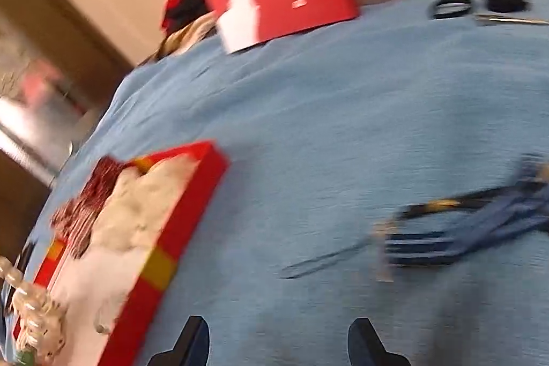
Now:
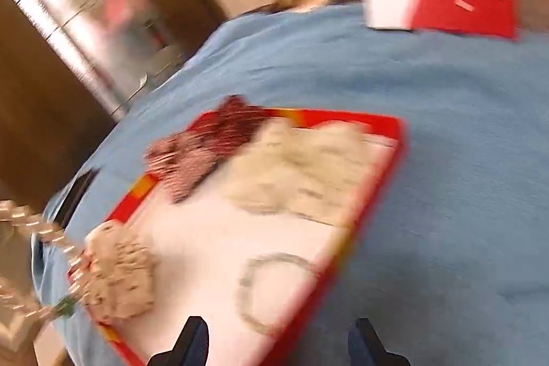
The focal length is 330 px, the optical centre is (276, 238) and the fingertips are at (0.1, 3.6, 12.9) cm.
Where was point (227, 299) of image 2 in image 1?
[99, 329]
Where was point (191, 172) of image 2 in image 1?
[79, 230]
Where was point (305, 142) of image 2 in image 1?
[138, 185]
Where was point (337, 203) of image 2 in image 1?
[155, 230]
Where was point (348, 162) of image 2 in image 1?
[166, 193]
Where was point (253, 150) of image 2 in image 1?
[110, 202]
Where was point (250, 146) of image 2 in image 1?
[109, 198]
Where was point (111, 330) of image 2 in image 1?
out of view
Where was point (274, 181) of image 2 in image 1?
[115, 225]
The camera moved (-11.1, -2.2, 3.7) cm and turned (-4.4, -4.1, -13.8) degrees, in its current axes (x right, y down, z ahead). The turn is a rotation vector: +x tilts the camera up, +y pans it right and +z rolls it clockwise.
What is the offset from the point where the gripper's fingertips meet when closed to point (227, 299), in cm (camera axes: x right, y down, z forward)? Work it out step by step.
In image 1: (99, 329)
Lens distortion: too large to triangulate
Depth ≈ 23.1 cm
Right of the camera = (x - centre x) · depth / focal length = (227 - 276) · 23.1 / 330 = -3.4 cm
Down from the camera = (y - centre y) · depth / focal length = (299 - 238) · 23.1 / 330 = 4.3 cm
From the fingertips = (right, down, depth) - fingertips = (-3.4, 4.3, 23.1) - (0.1, 3.6, 12.9) = (-3.5, 0.7, 10.2) cm
If I closed now, would that point be between the fingertips? no
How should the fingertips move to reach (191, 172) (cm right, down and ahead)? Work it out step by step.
In image 1: (79, 230)
Lens distortion: too large to triangulate
Depth ≈ 32.3 cm
Right of the camera ≈ -8.6 cm
Down from the camera ≈ -6.8 cm
From the fingertips = (right, down, depth) - fingertips = (-8.6, -6.8, 32.3) - (0.1, 3.6, 12.9) = (-8.7, -10.4, 19.4) cm
If I closed now, would that point be between the fingertips? no
